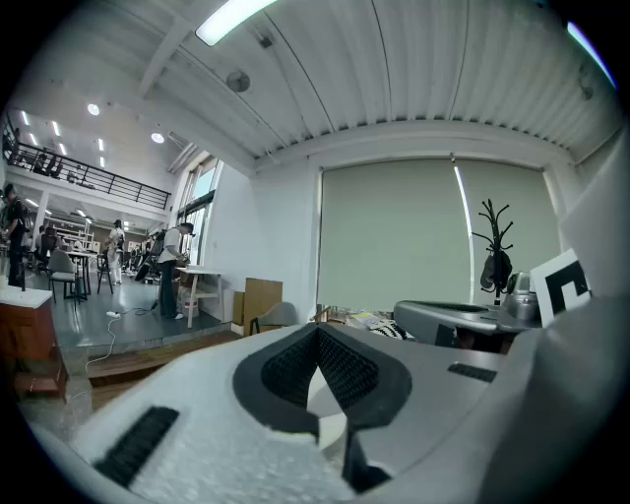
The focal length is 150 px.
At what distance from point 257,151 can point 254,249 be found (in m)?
1.509

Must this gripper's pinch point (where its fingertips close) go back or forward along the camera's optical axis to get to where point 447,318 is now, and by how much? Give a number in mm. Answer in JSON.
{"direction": "back", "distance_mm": 21}

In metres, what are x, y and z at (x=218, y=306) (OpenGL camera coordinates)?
(-1.460, -0.853, -1.929)

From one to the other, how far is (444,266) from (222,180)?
153.58 inches

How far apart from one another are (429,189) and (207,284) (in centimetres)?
338.3

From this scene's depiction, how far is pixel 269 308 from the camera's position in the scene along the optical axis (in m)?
1.726

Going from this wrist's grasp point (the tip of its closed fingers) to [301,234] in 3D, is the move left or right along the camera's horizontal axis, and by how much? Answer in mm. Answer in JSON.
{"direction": "left", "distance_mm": 160}

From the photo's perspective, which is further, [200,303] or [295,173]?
[200,303]

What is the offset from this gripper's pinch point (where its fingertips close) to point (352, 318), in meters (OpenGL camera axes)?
(0.299, -0.499, -1.008)

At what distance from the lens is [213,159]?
3.862 meters

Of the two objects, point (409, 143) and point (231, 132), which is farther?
point (231, 132)

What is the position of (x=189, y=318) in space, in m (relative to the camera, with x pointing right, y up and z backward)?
(-1.575, -0.860, -1.439)

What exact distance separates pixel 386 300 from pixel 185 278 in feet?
10.306

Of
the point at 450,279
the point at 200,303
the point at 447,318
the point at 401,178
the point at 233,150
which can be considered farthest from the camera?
the point at 200,303

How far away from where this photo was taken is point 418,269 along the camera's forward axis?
4.332 ft

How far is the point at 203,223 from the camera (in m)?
3.354

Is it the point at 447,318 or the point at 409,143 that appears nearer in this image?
the point at 447,318

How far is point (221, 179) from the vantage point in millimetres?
2686

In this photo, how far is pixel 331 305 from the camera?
1652mm

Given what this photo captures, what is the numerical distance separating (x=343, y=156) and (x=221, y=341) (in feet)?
8.978

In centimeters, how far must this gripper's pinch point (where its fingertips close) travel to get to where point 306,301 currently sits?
153.3

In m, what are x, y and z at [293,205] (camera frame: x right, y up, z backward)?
(-0.263, 0.562, -1.795)

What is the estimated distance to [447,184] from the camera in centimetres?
124.2

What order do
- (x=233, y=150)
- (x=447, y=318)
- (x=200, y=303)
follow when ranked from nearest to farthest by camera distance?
(x=447, y=318)
(x=233, y=150)
(x=200, y=303)

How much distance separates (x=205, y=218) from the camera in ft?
11.007

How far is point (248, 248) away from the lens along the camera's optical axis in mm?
2042

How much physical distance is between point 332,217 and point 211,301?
2.261 m
